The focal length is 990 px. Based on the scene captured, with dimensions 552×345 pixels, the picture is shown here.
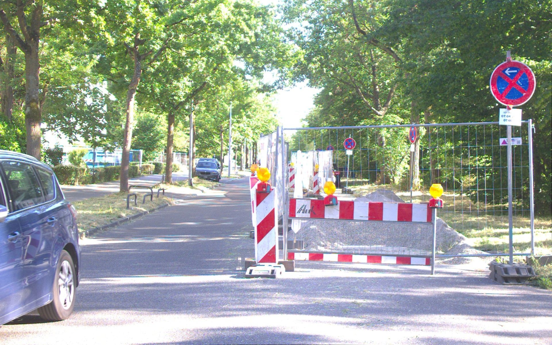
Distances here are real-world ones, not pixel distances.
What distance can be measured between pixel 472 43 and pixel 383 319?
14883 millimetres

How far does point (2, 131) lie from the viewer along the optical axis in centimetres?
3742

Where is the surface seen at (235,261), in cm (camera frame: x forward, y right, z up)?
(1532, -61, -143)

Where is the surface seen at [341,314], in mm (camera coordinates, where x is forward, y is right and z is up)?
(9852, 675, -1442)

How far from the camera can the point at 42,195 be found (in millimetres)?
9529

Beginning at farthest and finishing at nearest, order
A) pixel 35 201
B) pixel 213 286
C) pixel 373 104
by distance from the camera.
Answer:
pixel 373 104 → pixel 213 286 → pixel 35 201

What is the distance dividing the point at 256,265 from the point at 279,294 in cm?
243

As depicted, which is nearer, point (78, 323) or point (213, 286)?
point (78, 323)

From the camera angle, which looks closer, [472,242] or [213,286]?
[213,286]

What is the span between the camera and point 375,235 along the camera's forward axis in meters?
18.5

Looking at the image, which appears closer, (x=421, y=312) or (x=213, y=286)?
(x=421, y=312)

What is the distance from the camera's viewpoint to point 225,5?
111ft

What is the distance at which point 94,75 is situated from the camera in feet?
135

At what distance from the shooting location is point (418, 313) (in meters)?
10.1

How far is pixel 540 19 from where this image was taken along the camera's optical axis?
22973mm

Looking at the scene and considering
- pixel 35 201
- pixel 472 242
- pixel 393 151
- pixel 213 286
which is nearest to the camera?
pixel 35 201

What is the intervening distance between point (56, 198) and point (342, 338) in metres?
3.22

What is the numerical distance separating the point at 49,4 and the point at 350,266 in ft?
36.3

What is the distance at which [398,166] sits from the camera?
52.4 metres

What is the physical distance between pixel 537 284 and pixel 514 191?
56.1 ft

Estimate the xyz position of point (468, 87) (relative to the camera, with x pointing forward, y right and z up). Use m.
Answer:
(27.50, 5.43, 2.26)

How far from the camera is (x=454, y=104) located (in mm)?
30884

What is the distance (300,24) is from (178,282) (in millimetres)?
40086
